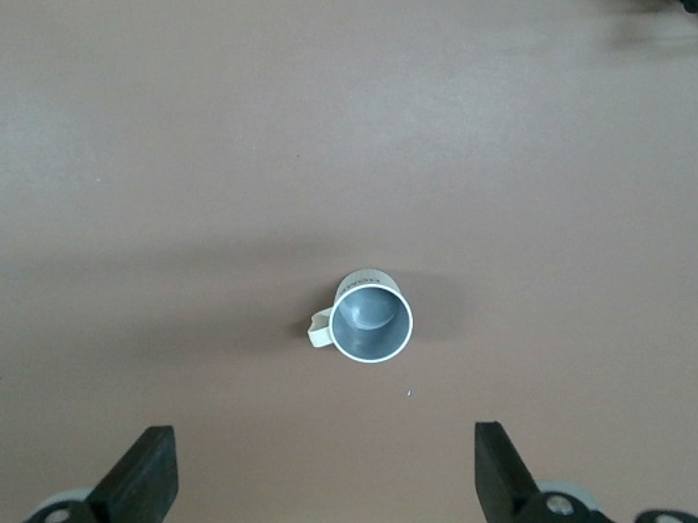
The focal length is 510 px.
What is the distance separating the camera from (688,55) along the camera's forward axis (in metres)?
0.54

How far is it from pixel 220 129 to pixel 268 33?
4.59 inches

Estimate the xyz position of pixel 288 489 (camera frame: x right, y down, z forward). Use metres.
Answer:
(-0.077, 0.292, 0.658)

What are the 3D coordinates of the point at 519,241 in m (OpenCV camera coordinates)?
(0.199, -0.024, 0.588)

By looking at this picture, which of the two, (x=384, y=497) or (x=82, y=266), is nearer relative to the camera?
(x=82, y=266)

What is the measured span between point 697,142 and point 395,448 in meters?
0.51

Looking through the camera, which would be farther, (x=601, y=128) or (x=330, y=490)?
(x=330, y=490)

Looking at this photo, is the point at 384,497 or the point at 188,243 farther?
the point at 384,497

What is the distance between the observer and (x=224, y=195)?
58.1cm

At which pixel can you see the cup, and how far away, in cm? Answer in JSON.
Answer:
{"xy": [368, 318], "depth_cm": 60.6}

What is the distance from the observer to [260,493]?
2.165 feet

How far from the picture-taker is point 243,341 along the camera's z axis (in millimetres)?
617

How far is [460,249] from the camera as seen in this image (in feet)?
1.94

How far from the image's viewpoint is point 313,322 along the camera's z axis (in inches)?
23.02

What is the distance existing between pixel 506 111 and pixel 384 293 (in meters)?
0.25

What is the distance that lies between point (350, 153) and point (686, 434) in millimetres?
550

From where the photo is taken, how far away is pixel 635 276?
59.4cm

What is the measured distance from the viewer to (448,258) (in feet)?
1.95
